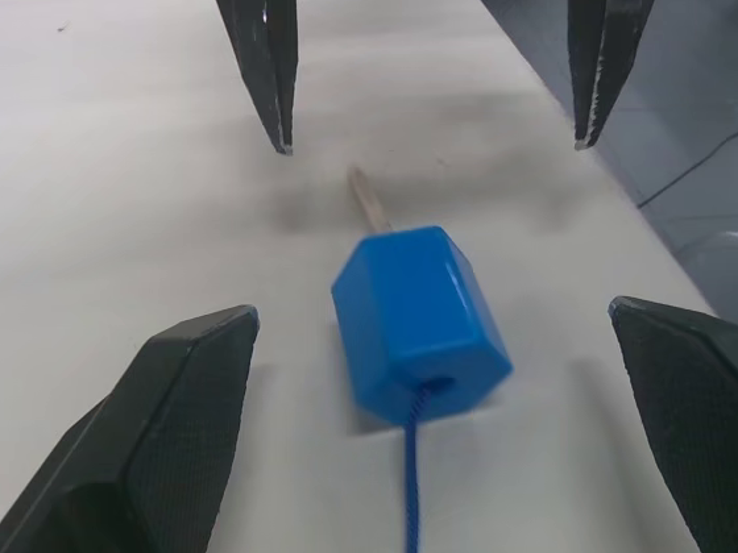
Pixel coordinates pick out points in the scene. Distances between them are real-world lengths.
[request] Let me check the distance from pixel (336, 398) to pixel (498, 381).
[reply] around 3.4cm
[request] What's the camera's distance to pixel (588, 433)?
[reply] around 10.3cm
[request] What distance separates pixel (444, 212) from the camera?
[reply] around 14.8cm
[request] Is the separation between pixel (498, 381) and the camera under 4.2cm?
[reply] nope
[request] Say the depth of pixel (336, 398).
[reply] around 11.0cm
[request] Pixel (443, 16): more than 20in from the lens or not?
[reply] nope
